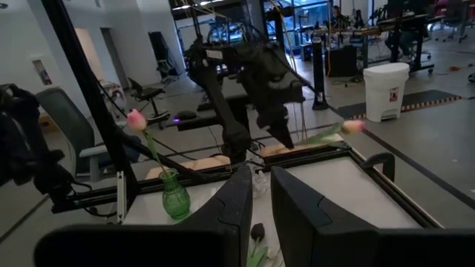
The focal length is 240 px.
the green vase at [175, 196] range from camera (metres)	0.637
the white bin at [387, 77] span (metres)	0.642
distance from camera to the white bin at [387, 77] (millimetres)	2627
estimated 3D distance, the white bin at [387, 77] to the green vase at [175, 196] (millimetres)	2791
